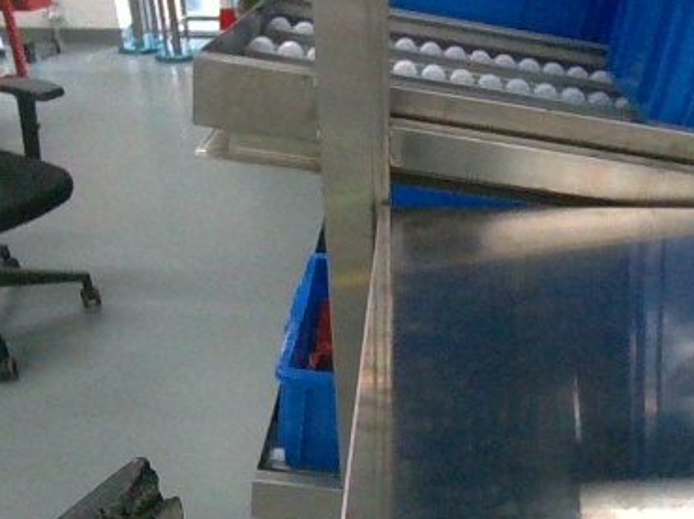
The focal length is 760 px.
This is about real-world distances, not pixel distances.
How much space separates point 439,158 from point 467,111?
0.063 m

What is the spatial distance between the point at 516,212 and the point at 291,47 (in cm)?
41.0

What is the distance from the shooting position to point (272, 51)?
3.156ft

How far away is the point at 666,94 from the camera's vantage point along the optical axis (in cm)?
79.1

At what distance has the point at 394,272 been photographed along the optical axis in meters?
0.619

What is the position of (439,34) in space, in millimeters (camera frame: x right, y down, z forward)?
(140, -338, 1157)

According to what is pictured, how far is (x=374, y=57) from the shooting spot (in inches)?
27.14

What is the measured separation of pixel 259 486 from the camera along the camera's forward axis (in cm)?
103.3

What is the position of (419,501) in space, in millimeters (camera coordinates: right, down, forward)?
(37, 125, 381)

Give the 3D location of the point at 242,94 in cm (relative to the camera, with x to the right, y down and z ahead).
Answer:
(-10.0, -15.9, 76.3)

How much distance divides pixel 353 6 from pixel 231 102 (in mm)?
168

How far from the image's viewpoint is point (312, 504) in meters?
1.021

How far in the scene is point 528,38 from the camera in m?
1.169

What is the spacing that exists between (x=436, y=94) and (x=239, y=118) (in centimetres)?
19.6

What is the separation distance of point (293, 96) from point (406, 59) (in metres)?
0.319

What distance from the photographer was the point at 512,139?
746 mm

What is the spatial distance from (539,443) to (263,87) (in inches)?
18.66

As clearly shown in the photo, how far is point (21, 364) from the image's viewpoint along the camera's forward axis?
1994 millimetres
